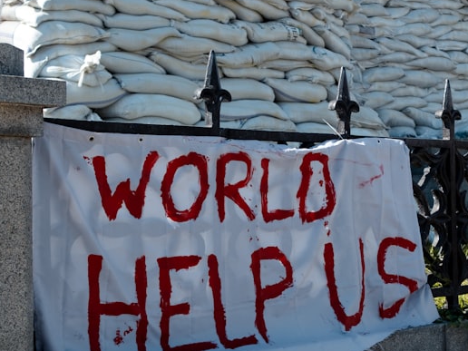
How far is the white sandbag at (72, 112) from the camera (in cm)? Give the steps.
Endpoints: (43, 114), (100, 117)
Real span ~ 39.1 cm
Span in pixels = sqrt((100 - 43)**2 + (117 - 114)**2) = 57 px
Focal length ~ 920 px
Depth = focal length * real span / span in pixels = 920 * 39.1 / 57 = 631.1 cm
